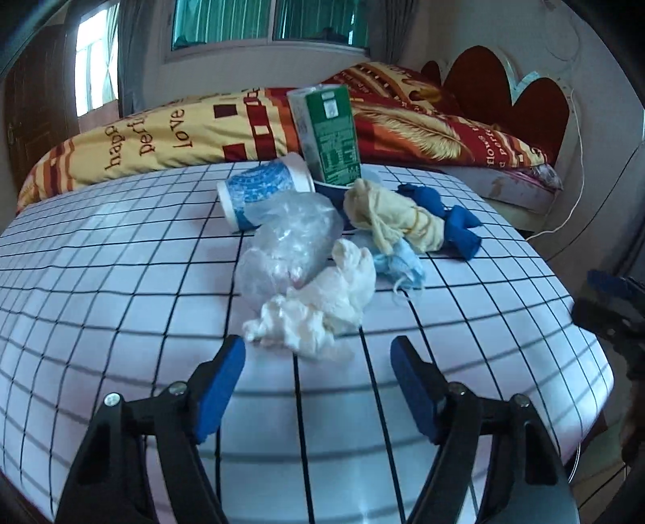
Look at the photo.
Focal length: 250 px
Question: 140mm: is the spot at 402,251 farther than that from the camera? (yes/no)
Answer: Yes

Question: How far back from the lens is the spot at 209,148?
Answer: Approximately 39.9cm

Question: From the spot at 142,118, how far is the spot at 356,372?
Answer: Approximately 58.9cm

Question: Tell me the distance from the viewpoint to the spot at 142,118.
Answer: Approximately 34.3cm

